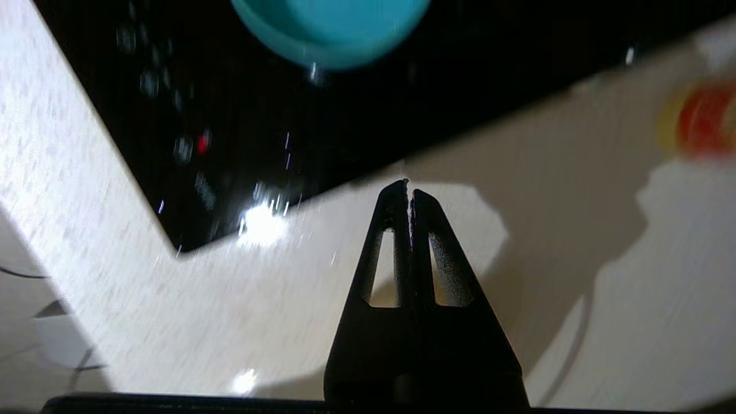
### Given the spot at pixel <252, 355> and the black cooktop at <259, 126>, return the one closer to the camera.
black cooktop at <259, 126>

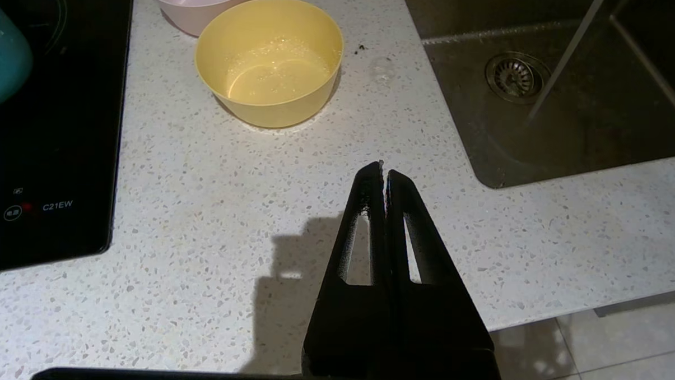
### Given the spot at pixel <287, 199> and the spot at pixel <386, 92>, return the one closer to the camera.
spot at pixel <287, 199>

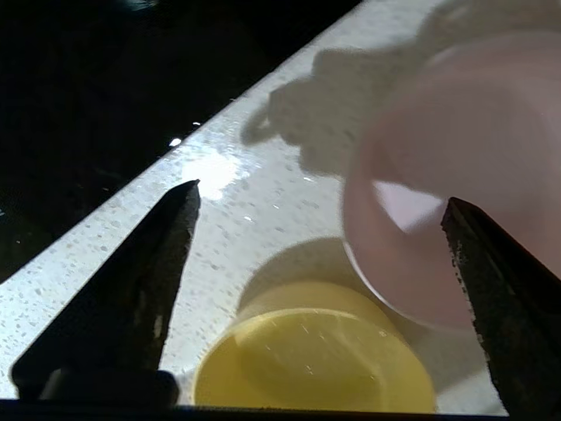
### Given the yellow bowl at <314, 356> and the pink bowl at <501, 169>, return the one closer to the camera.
pink bowl

